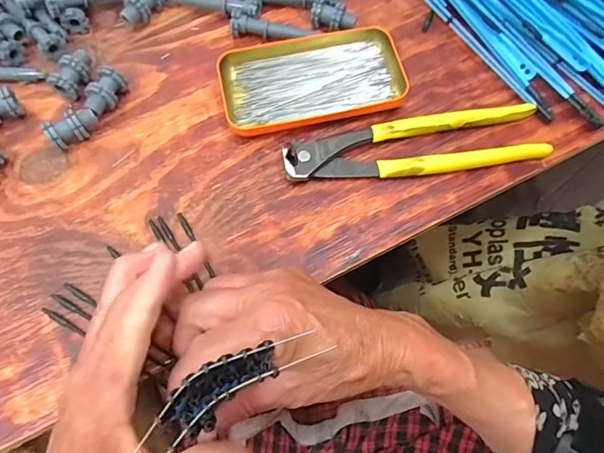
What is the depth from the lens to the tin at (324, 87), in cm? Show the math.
Edges: (222, 99), (403, 64)
Real size parallel to the image plane: about 15.0 cm
Size in pixels = sqrt((403 - 222)^2 + (99 - 64)^2) = 184 px
Focal length: about 460 px
Depth = focal length * real size / size in pixels = 460 * 15.0 / 184 = 37.5 cm
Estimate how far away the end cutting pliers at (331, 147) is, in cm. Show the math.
Edges: (283, 165), (535, 111)
Real size parallel to the image plane: about 19.7 cm
Size in pixels = sqrt((535 - 283)^2 + (165 - 111)^2) = 258 px
Depth = focal length * real size / size in pixels = 460 * 19.7 / 258 = 35.1 cm
